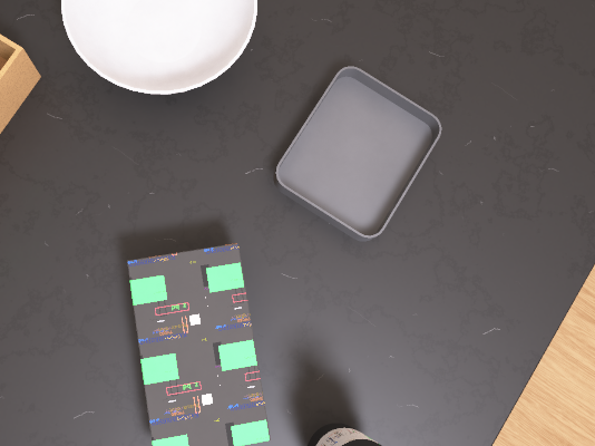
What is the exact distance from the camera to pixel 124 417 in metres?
0.685

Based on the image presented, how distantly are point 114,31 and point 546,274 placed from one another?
1.686 ft

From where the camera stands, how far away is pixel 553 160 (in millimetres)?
781

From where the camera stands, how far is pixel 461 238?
2.476 ft

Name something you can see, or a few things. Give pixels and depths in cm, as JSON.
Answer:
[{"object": "tray", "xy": [358, 154], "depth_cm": 75.2}, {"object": "bowl", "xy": [158, 3], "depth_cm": 75.0}, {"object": "box", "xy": [197, 351], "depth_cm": 63.7}]

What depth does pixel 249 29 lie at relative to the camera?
0.699m

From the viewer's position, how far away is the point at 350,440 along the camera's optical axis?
1.954ft

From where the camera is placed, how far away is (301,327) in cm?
72.0

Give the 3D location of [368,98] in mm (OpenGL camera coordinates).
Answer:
(75, 132, -763)

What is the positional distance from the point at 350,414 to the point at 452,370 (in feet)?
0.367

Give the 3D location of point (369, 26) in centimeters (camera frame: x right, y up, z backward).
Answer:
(7.8, 21.3, -78.0)

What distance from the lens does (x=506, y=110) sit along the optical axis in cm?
78.3

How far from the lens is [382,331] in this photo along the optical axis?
2.392 ft
